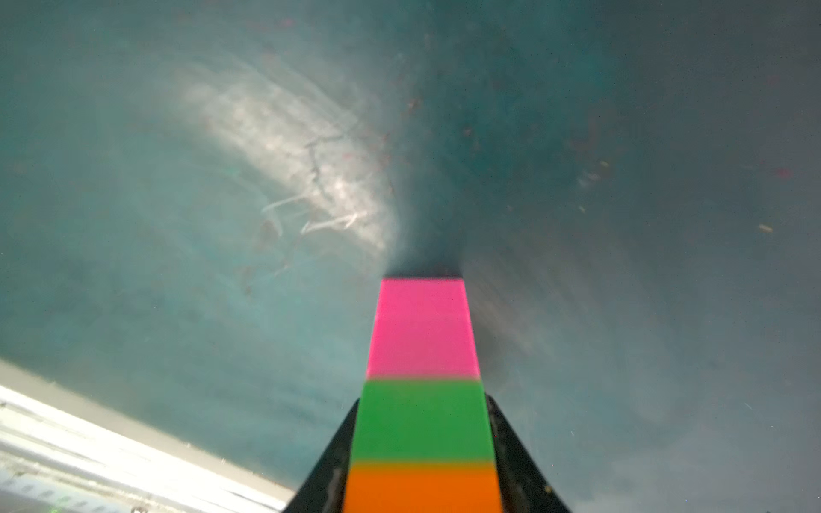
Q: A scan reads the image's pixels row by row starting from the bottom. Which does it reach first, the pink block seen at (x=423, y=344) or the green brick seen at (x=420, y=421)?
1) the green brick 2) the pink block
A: 1
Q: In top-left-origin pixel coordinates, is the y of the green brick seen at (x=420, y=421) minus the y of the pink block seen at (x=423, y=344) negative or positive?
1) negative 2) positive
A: 2
